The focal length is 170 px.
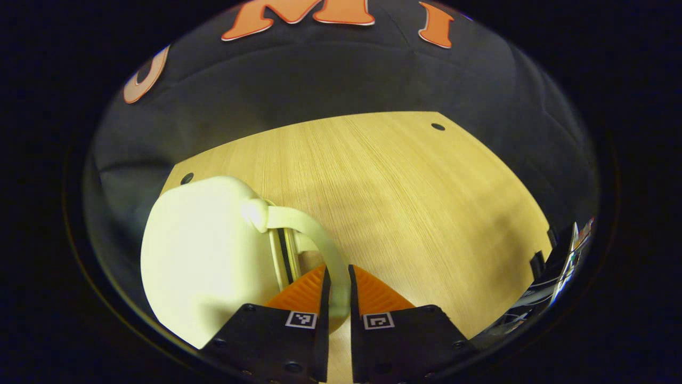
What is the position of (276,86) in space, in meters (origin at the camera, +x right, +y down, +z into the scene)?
(-0.170, -0.334, 0.348)

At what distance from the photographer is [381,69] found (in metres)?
0.366

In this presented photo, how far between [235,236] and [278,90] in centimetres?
44.2

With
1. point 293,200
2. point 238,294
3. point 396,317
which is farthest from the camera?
point 293,200

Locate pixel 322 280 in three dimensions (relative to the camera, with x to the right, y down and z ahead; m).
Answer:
(-0.013, 0.074, 0.115)

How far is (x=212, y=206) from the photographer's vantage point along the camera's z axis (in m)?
0.140

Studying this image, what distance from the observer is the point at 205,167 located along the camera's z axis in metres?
0.440

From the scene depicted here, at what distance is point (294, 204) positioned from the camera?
13.06 inches

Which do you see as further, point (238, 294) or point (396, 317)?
point (238, 294)

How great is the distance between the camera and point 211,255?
0.114 m

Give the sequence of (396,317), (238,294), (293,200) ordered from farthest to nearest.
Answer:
(293,200) > (238,294) > (396,317)

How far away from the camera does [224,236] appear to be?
124mm

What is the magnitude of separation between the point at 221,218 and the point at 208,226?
0.063ft

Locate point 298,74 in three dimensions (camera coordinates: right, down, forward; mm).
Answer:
(-110, -361, 331)

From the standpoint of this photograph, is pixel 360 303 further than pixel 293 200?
No

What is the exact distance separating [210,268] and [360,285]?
13.5 centimetres

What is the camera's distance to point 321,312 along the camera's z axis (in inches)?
3.01

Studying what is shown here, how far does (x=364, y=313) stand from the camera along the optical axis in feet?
0.251

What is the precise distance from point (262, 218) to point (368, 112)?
57.8cm

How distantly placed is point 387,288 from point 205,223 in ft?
0.571

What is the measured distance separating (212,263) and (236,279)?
1.22 inches

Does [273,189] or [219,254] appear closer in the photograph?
[219,254]

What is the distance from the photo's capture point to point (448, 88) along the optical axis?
0.453 metres
